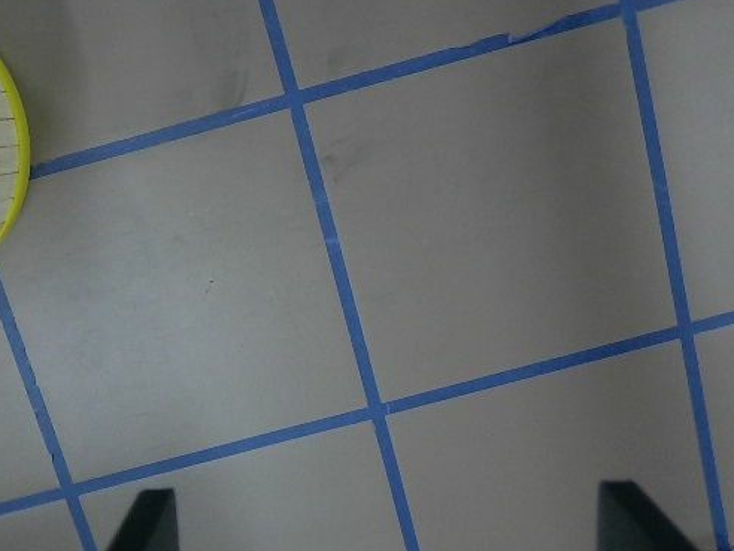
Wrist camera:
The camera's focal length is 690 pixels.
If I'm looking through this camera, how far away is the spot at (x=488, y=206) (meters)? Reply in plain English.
The spot at (x=488, y=206) appears at a camera distance of 0.495 m.
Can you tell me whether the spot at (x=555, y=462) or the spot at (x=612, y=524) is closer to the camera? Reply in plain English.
Of the spot at (x=555, y=462) and the spot at (x=612, y=524), the shallower in depth is the spot at (x=612, y=524).
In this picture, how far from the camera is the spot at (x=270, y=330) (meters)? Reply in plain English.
Relative to the camera, the spot at (x=270, y=330) sits at a depth of 0.507 m.
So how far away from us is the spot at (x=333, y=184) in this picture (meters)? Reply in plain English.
The distance from the camera to the spot at (x=333, y=184) is 0.485 m.
